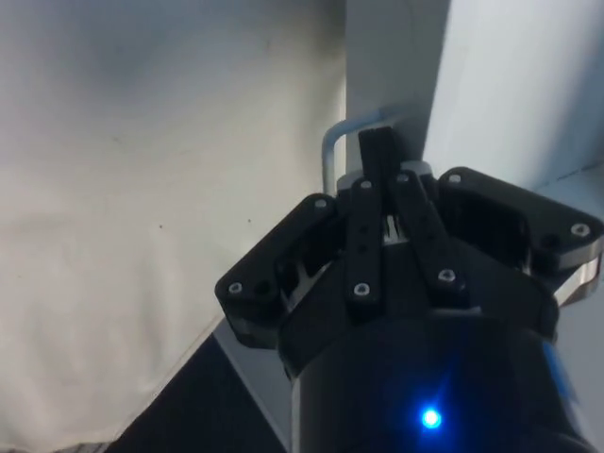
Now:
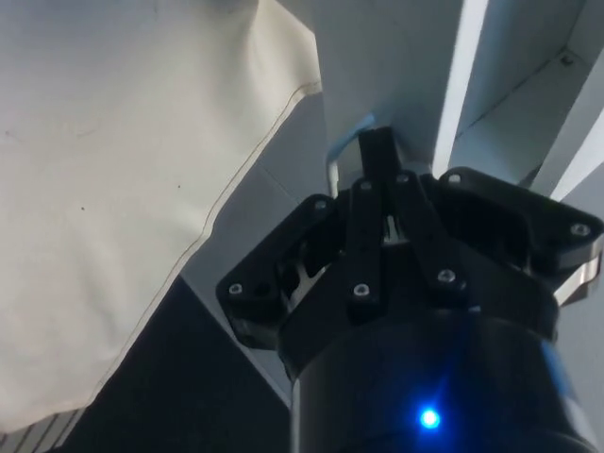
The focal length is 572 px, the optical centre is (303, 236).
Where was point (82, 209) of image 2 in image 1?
[160, 226]
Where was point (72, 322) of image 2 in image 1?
[122, 344]
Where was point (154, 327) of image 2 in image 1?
[177, 377]
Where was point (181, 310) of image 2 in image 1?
[206, 363]
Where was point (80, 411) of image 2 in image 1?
[105, 445]
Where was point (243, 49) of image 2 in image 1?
[334, 93]
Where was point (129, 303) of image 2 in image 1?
[177, 334]
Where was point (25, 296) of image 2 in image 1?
[88, 308]
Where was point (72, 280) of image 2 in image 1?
[133, 299]
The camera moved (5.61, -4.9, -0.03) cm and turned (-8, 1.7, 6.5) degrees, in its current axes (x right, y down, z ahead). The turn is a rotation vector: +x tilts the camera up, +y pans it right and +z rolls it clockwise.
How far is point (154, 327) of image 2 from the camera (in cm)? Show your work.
In image 1: (177, 377)
Lens distortion: small
Without the rotation = (177, 377) rotated by (8, -1.7, -6.5) degrees = (175, 309)
Shift in x = 175 − 154 = 21 px
Pixels from centre = 175 − 303 = -128 px
Depth = (focal length × move right − pixels from centre × move ahead) ÷ shift = (572 × 5.61 − (-128) × (-0.03)) ÷ 21 = (3208.92 − 3.84) ÷ 21 = 3205.08 ÷ 21 = 152.6 cm
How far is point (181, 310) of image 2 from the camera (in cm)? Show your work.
In image 1: (206, 363)
Lens distortion: small
Without the rotation = (206, 363) rotated by (8, -1.7, -6.5) degrees = (201, 293)
Shift in x = 201 − 181 = 20 px
Pixels from centre = 201 − 303 = -102 px
Depth = (focal length × move right − pixels from centre × move ahead) ÷ shift = (572 × 5.61 − (-102) × (-0.03)) ÷ 20 = (3208.92 − 3.06) ÷ 20 = 3205.86 ÷ 20 = 160.3 cm
